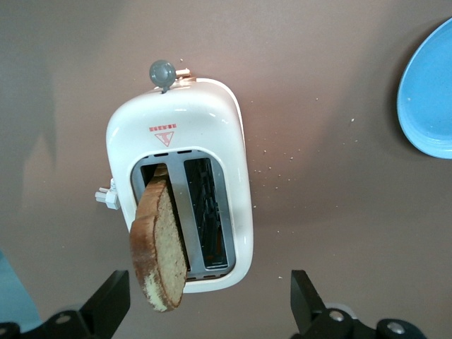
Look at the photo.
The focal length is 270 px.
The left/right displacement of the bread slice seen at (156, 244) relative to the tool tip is 5 cm left.
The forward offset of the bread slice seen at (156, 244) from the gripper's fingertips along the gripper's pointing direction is 5 cm.
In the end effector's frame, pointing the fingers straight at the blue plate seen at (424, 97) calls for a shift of 29 cm right and 15 cm up.
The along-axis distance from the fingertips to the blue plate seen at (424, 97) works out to 23 cm.
